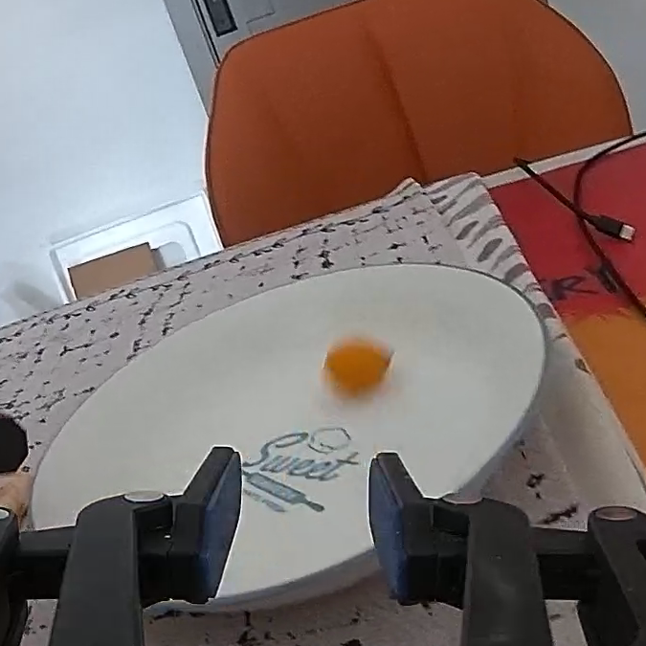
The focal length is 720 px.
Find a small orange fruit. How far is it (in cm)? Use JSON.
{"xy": [358, 365], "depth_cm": 30.5}
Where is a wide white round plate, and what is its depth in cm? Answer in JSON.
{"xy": [241, 378], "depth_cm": 33.8}
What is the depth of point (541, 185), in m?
0.47
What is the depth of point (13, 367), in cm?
49.3
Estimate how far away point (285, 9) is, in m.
1.62
